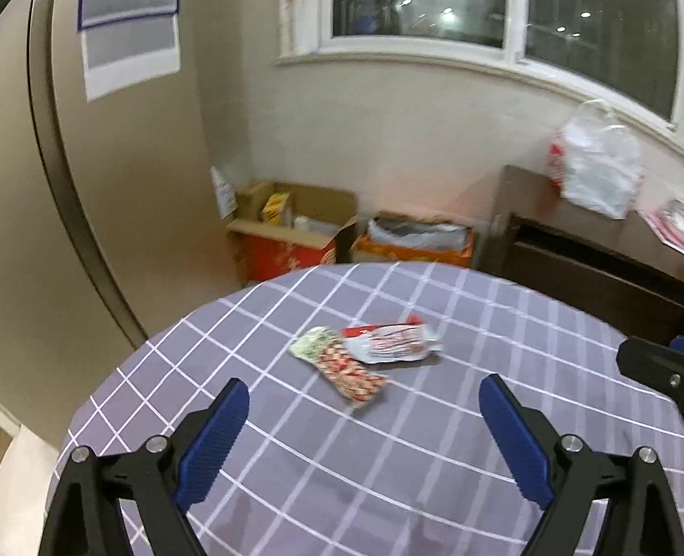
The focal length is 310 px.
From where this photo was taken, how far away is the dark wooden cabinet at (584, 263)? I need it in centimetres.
Maybe 51cm.
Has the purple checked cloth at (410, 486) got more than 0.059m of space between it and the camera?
Yes.
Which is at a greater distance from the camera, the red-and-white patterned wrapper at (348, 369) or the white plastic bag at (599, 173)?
The white plastic bag, by depth.
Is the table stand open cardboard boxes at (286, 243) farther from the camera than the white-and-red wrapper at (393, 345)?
Yes.
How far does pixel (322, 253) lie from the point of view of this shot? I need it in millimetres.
Estimated at 1034mm.
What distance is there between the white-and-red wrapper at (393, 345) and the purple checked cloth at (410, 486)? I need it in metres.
Around 0.10m.
